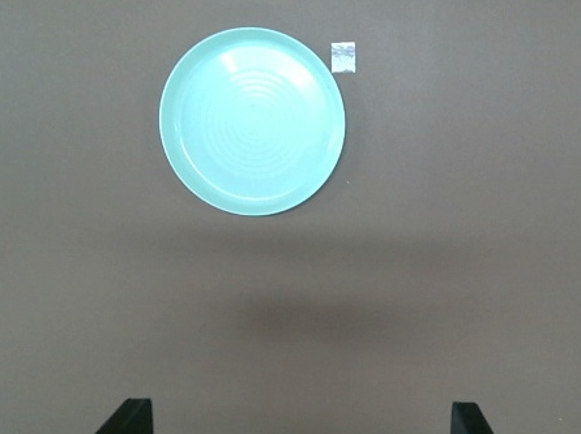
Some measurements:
For a two-finger grasp, how wide is the plate at (251, 104), in millimeters?
Answer: Probably around 184 mm.
